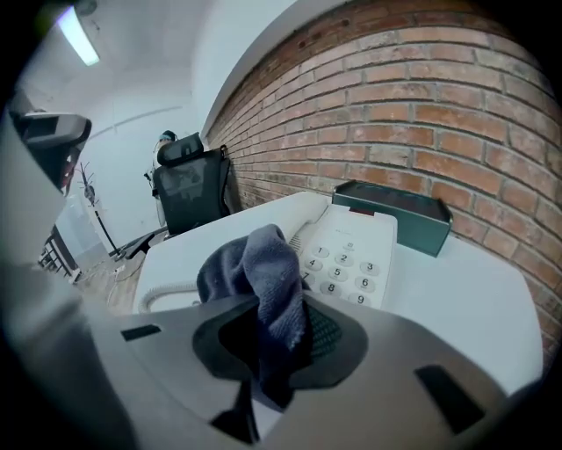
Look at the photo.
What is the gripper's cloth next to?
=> The white keypad phone
Depth to the telephone seen at column 350, row 256, please. I need it in meters.
=> 0.139 m
Calculate the distance from the telephone seen at column 350, row 256 to point column 290, row 274. I need it in meters.
=> 0.090 m
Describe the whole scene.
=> A gripper is at a white table, with a dark cloth between its fingers and a white push-button telephone just beyond. A dark green box sits behind the phone, near a red brick wall. In the background are a black office chair, white walls and a bright ceiling light.
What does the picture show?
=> A gripper holds a dark blue-grey cloth by a white telephone on a white table, beside a brick wall.
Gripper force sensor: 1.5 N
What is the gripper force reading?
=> 1.5 N
